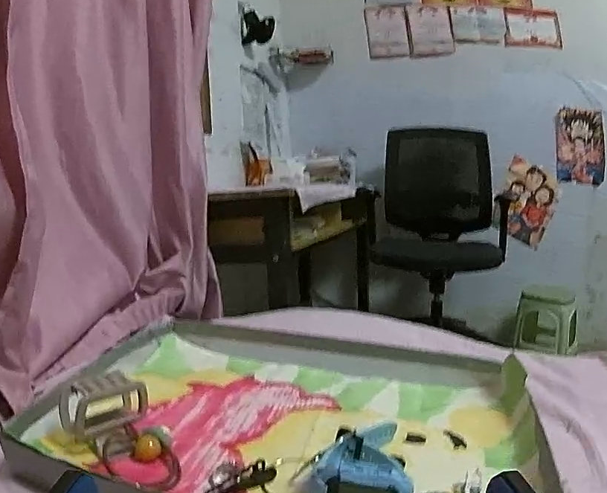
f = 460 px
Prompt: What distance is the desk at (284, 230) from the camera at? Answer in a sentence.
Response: From the viewpoint of this photo, the desk at (284, 230) is 1091 mm away.

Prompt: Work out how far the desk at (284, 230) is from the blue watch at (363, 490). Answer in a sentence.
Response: The direct distance between the desk at (284, 230) and the blue watch at (363, 490) works out to 905 mm.

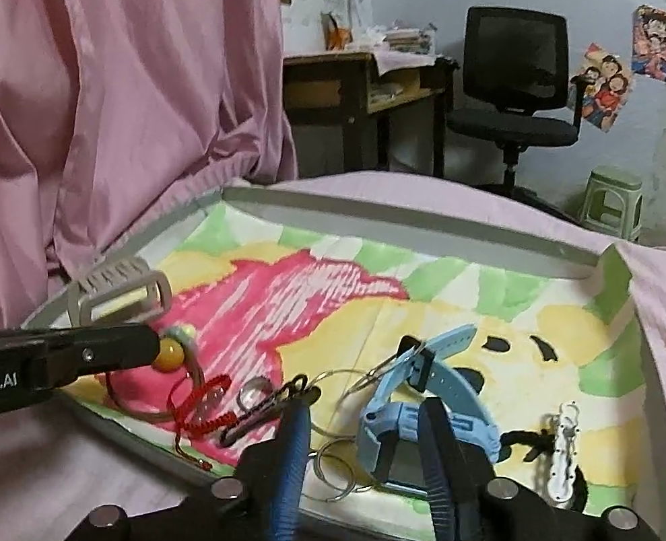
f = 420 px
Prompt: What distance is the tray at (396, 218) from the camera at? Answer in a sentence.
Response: From the viewpoint of this photo, the tray at (396, 218) is 334 mm away.

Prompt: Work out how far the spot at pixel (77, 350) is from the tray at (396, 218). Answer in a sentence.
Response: The direct distance between the spot at pixel (77, 350) and the tray at (396, 218) works out to 265 mm.

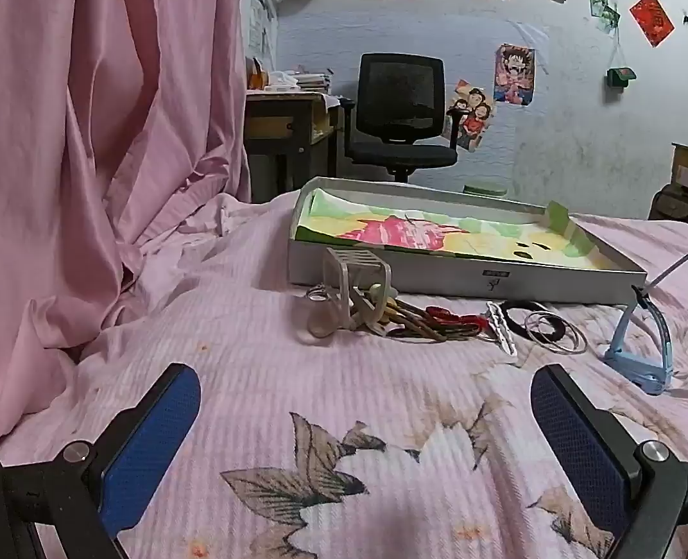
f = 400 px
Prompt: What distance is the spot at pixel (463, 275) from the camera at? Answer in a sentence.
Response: From the viewpoint of this photo, the spot at pixel (463, 275) is 298 mm away.

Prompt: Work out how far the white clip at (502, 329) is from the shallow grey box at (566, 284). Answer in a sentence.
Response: The direct distance between the white clip at (502, 329) and the shallow grey box at (566, 284) works out to 100 mm.

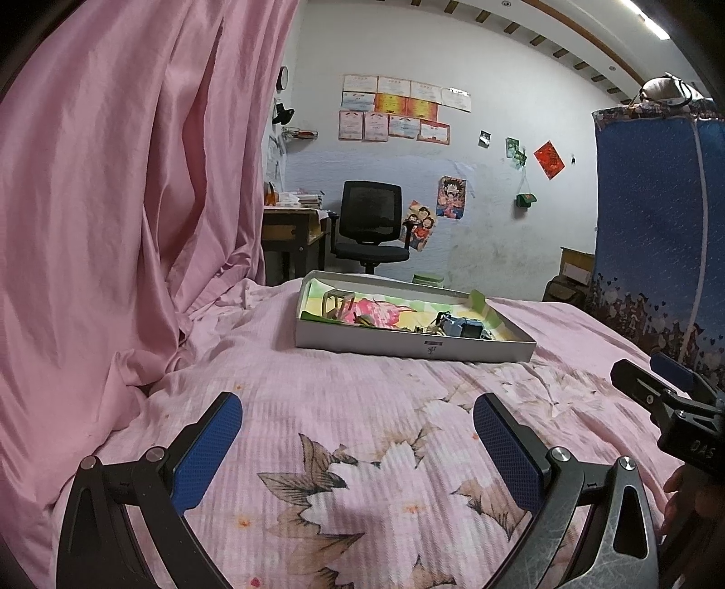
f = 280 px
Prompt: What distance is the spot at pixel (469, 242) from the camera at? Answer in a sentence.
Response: From the viewpoint of this photo, the spot at pixel (469, 242) is 2267 mm away.

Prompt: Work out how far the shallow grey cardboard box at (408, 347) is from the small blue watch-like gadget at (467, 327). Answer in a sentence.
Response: The direct distance between the shallow grey cardboard box at (408, 347) and the small blue watch-like gadget at (467, 327) works out to 102 mm.

